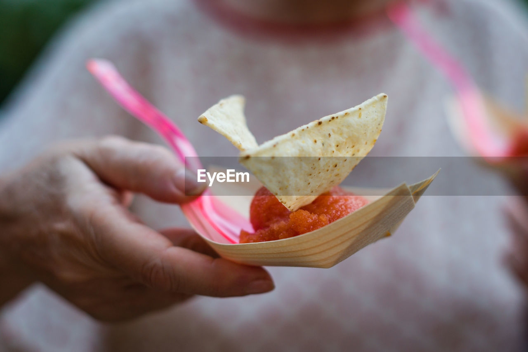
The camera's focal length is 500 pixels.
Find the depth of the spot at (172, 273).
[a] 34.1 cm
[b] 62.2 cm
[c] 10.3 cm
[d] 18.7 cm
d
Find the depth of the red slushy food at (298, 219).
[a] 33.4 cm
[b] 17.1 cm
b
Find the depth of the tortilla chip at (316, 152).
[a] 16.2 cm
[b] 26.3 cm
a
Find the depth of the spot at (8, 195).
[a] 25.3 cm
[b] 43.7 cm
a
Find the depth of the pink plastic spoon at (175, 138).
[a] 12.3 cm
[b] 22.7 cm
b
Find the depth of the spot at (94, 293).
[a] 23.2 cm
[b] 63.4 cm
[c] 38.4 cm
a
